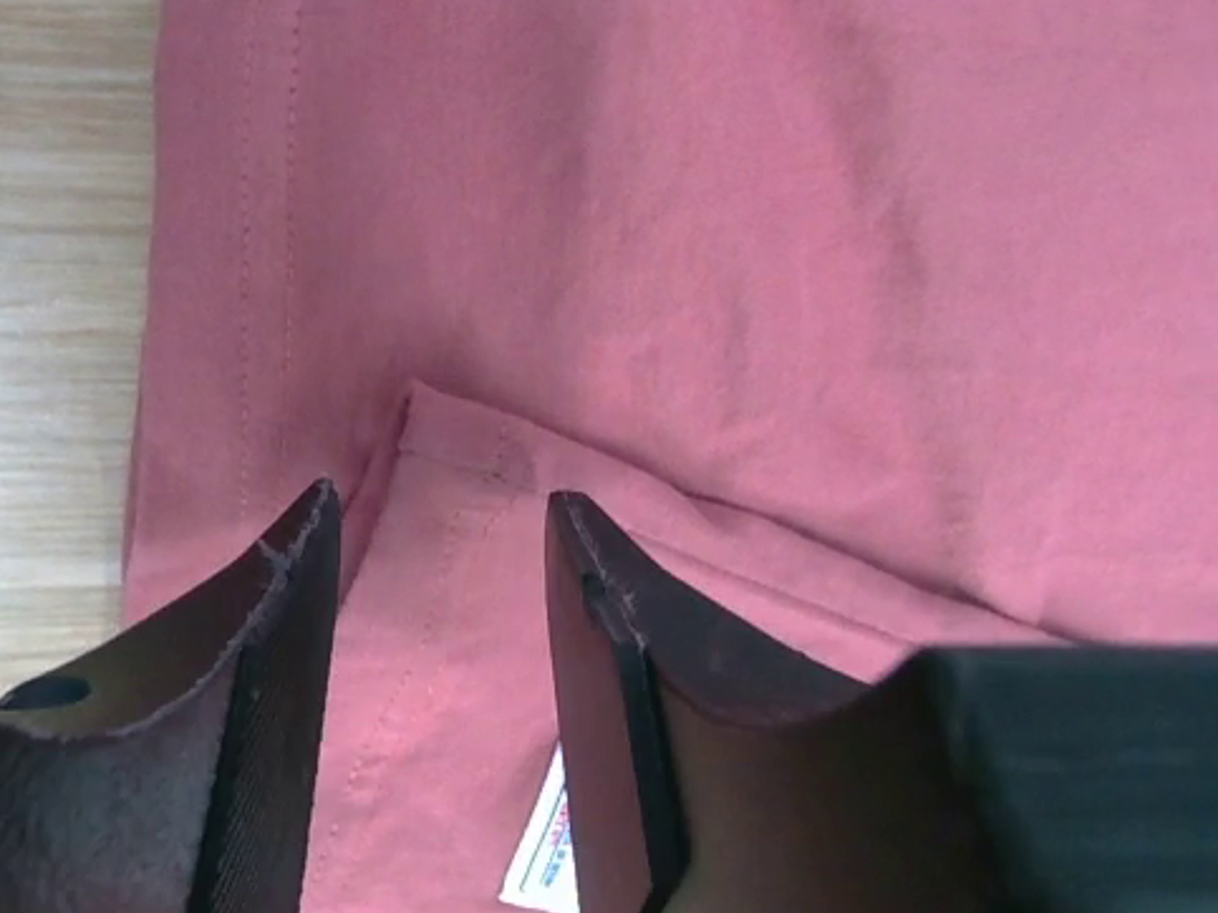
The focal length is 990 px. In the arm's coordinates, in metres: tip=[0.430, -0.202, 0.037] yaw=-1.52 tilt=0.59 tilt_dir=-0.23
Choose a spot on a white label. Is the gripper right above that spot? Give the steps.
White label: at (538, 881)
Going straight down, the gripper lands at: (429, 457)
Error right in the image ~ 0.021 m
Error up in the image ~ -0.096 m
Image right, in the arm's axes = (cos(yaw), sin(yaw)) = (cos(-1.52), sin(-1.52)) = (0.051, -0.999)
Image up, in the arm's axes = (-sin(yaw), cos(yaw)) = (0.999, 0.051)
Move = error right * image right + error up * image up = 0.021 * (0.051, -0.999) + (-0.096) * (0.999, 0.051) = (-0.095, -0.026) m
Target = tip + move = (0.430, -0.202) + (-0.095, -0.026) = (0.335, -0.228) m
Distance to move = sqrt((-0.095)**2 + (-0.026)**2) = 0.098 m
Lined up (within 0.02 m)? 0.098 >= 0.02, so no
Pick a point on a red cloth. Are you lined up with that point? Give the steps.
Red cloth: at (785, 139)
Going straight down, the gripper lands at: (429, 457)
Error right in the image ~ 0.059 m
Error up in the image ~ 0.051 m
Image right, in the arm's axes = (cos(yaw), sin(yaw)) = (cos(-1.52), sin(-1.52)) = (0.051, -0.999)
Image up, in the arm's axes = (-sin(yaw), cos(yaw)) = (0.999, 0.051)
Move = error right * image right + error up * image up = 0.059 * (0.051, -0.999) + 0.051 * (0.999, 0.051) = (0.054, -0.056) m
Target = tip + move = (0.430, -0.202) + (0.054, -0.056) = (0.484, -0.258) m
Distance to move = sqrt(0.054**2 + (-0.056)**2) = 0.078 m
Lined up (within 0.02 m)? 0.078 >= 0.02, so no
